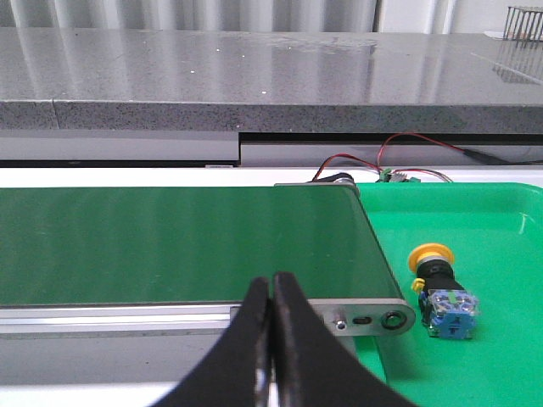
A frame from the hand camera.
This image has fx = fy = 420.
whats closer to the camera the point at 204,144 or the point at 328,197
the point at 328,197
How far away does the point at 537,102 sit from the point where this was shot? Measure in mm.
about 550 mm
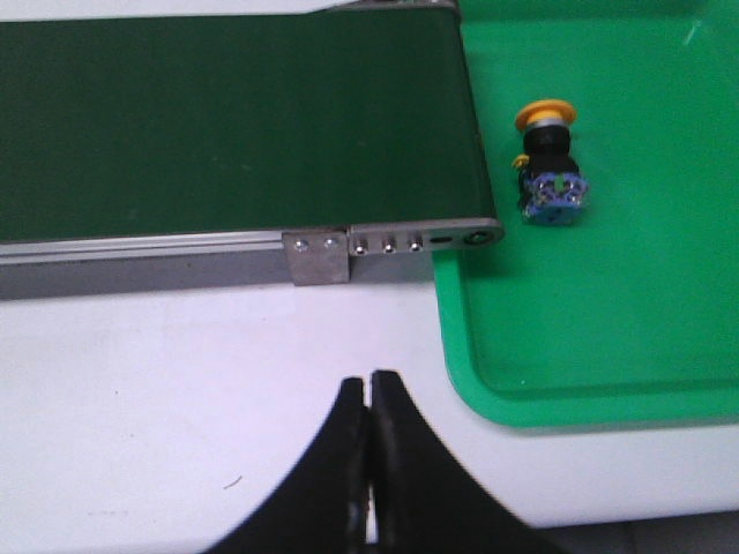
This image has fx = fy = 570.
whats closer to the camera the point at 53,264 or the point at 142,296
the point at 53,264
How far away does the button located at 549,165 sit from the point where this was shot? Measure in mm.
about 347 mm
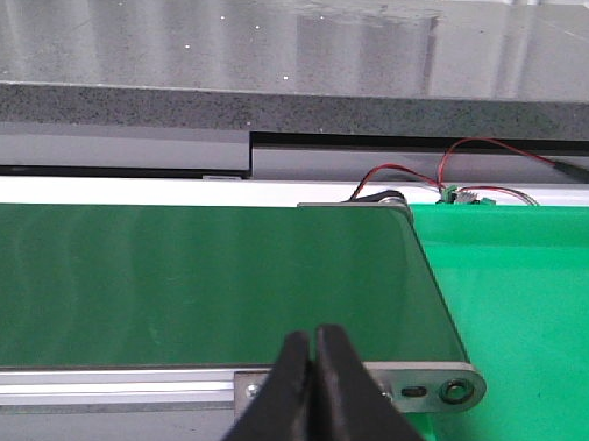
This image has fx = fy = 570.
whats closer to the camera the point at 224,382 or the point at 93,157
the point at 224,382
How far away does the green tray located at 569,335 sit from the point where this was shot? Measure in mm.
about 381 mm
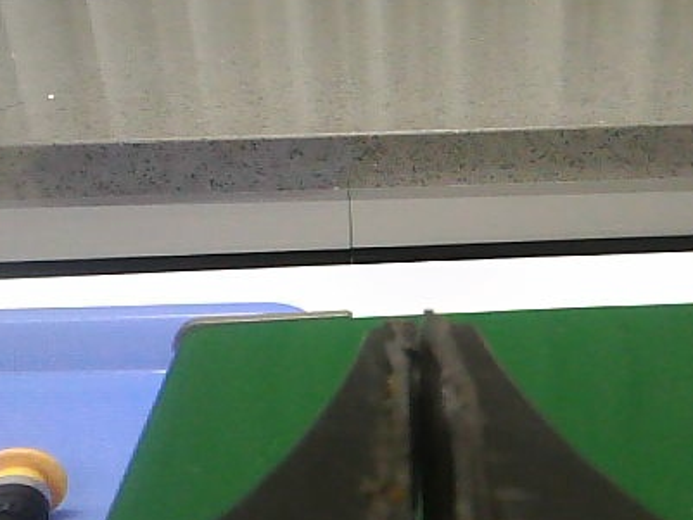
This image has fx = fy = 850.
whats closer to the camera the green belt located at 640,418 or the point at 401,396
the point at 401,396
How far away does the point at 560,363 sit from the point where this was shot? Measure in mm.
about 344 mm
